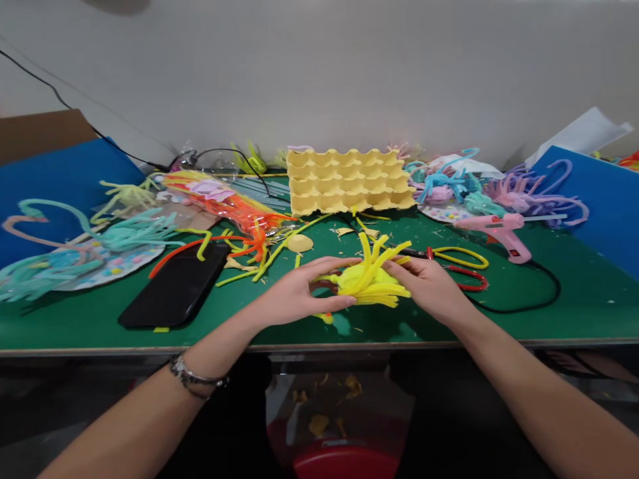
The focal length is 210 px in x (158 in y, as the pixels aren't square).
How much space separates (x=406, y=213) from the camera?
448 millimetres

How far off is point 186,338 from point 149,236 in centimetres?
23.6

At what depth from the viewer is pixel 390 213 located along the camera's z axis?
448 mm

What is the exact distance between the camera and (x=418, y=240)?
375 mm

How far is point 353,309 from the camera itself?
0.269 m

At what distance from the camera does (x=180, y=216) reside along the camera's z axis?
43.1cm

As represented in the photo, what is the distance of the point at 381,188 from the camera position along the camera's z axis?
44.5cm

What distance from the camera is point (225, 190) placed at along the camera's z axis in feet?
1.420

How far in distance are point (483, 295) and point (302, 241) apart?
11.36 inches

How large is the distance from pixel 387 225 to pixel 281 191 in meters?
0.290

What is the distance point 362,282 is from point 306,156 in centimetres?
42.0

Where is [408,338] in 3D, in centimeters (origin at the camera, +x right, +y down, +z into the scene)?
(10.5, 15.2, 23.7)

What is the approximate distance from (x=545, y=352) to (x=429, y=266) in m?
0.824

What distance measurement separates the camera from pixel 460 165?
0.427 meters

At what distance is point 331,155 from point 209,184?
0.890ft

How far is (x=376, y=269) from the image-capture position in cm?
17.8

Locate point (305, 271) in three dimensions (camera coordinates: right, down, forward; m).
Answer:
(-0.013, 0.044, 0.219)

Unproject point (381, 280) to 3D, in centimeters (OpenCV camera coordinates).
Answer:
(5.9, 5.2, 19.6)
